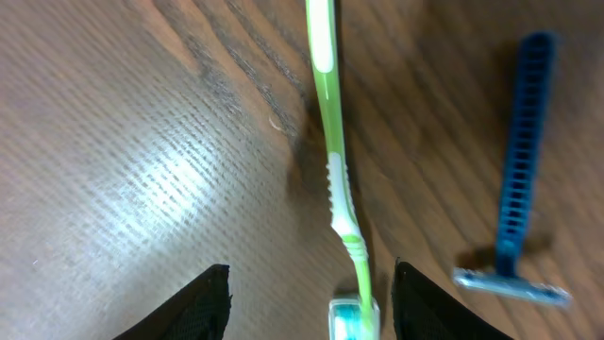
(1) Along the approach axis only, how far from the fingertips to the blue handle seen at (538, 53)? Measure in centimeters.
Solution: 5.4 centimeters.
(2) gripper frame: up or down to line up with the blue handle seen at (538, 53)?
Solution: Up.
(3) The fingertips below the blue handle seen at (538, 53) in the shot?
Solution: Yes.
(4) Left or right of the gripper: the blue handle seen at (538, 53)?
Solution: Right.
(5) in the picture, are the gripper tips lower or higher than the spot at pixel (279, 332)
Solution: Higher.
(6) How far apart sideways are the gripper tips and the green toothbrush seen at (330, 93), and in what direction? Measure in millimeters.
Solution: 11 millimeters right.
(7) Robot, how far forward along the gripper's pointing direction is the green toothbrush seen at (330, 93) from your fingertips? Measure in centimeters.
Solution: 5.2 centimeters.
